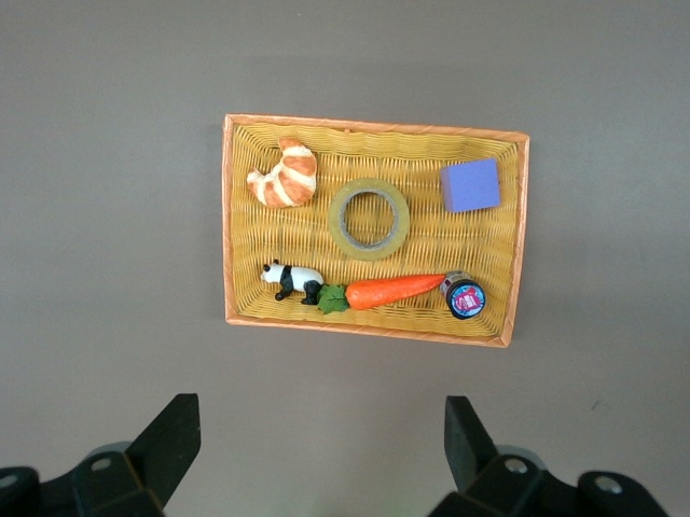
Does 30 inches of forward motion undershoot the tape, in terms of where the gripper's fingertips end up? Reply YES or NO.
NO
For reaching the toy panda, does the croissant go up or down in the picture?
down
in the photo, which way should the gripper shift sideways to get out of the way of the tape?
left
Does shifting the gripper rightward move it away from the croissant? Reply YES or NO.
YES
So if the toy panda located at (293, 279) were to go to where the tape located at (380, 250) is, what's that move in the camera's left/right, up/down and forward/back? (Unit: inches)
4.8 right, then 1.6 up, then 1.1 back
